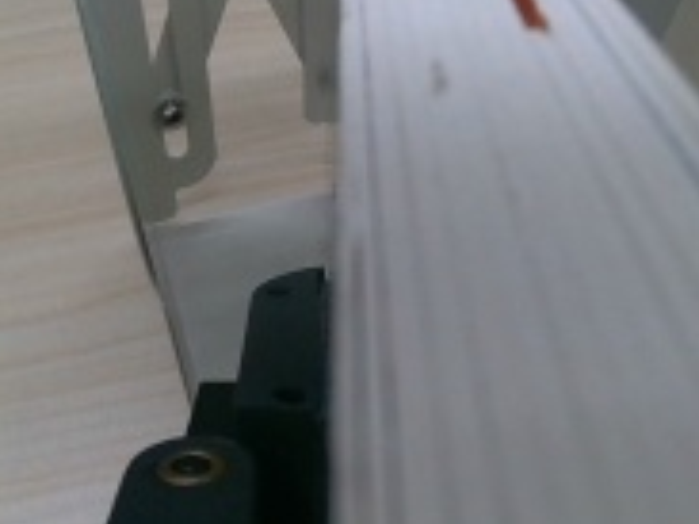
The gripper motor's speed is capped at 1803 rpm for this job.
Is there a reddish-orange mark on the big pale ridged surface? Yes, near the top.
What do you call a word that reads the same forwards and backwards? A word that reads the same both ways is called a palindrome.
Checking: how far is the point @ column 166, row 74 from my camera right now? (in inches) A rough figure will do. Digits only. 9
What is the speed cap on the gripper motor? The gripper motor is capped at 1803 rpm.
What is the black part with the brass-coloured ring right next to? The large whitish ridged object.
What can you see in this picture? A large whitish ridged object, a grey metal bracket with slots, black gripper-like parts and a light wood-grain surface.
